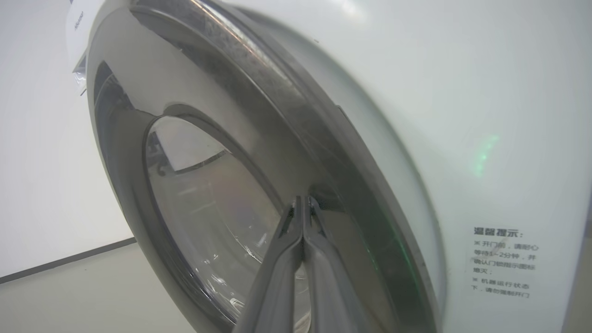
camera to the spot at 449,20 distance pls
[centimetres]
Approximately 9.5cm
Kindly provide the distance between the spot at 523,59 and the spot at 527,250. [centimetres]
Approximately 8.9cm
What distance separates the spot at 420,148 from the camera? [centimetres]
Approximately 11.9cm
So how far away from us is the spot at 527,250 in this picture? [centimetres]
Approximately 10.4cm
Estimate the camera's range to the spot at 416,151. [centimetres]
Approximately 12.1cm
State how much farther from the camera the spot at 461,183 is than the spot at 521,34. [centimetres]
Approximately 2.9cm
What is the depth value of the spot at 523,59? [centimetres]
Approximately 8.5cm
